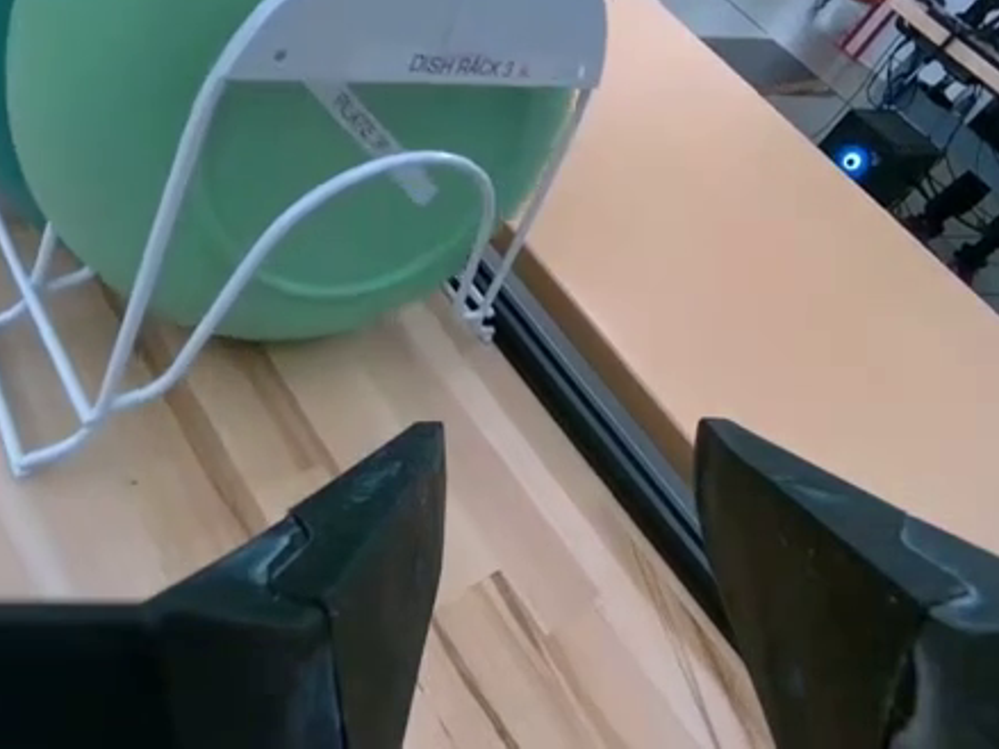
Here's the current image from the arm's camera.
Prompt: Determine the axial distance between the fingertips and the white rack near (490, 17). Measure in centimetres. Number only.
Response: 17

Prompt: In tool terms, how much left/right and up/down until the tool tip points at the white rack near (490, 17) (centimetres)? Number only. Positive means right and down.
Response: (-1, -7)

